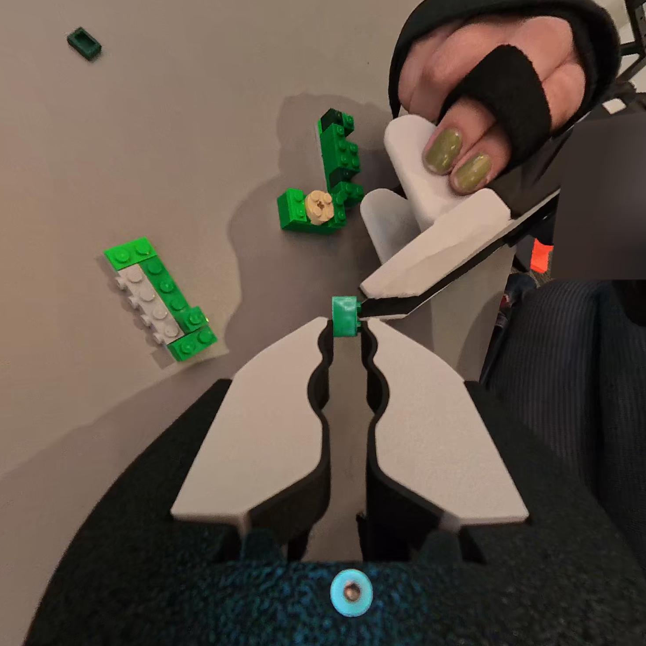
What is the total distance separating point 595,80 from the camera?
0.495 feet

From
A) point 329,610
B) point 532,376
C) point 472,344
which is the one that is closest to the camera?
point 329,610

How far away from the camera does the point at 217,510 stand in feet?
0.21

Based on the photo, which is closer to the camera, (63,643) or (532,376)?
(63,643)

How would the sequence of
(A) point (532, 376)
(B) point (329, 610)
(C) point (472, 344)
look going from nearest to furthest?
(B) point (329, 610) → (A) point (532, 376) → (C) point (472, 344)

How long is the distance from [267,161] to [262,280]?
0.211 ft

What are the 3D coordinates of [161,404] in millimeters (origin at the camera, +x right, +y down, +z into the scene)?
(-65, 34, 147)

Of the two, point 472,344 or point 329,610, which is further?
point 472,344

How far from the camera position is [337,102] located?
0.754ft

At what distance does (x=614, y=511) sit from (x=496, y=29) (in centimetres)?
25.7

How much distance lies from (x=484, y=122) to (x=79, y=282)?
15.9 centimetres

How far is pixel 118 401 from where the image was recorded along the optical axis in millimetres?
139

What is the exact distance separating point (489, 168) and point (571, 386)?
0.19 meters

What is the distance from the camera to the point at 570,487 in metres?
0.06

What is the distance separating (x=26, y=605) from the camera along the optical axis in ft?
0.38

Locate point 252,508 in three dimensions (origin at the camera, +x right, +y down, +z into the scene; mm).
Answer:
(-12, 34, 63)

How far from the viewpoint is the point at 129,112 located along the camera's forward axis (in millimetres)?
158

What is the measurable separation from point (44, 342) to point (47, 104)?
0.284 feet

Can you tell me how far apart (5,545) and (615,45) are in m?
0.30

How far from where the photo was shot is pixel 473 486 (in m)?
0.06

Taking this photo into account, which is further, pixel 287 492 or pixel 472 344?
pixel 472 344

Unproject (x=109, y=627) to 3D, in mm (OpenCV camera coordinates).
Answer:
(-29, 43, 48)

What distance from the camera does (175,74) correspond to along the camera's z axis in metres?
0.17
